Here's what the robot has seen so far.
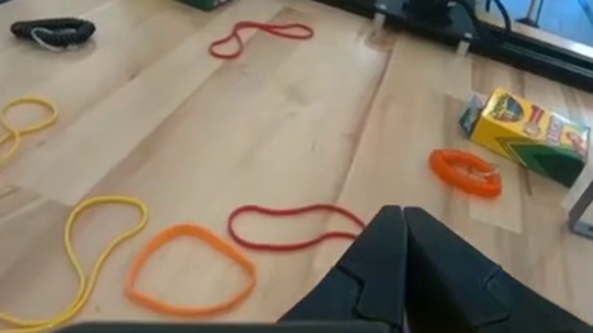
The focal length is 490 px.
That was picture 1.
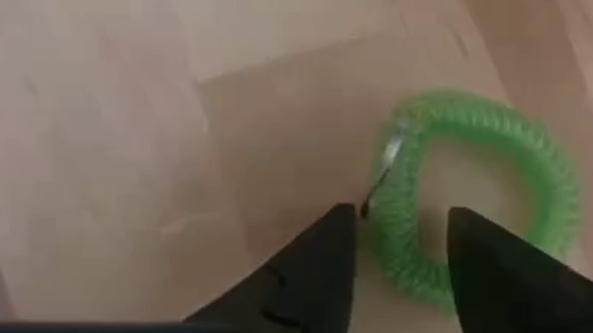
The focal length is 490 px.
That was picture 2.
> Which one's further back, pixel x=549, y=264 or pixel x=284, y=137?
pixel x=284, y=137
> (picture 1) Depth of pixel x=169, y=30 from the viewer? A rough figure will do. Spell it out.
forty-seven centimetres
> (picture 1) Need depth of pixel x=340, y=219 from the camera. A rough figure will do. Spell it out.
thirty-two centimetres
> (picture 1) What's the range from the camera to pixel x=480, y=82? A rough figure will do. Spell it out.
fifty-two centimetres
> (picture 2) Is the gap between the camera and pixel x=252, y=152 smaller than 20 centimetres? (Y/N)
Y
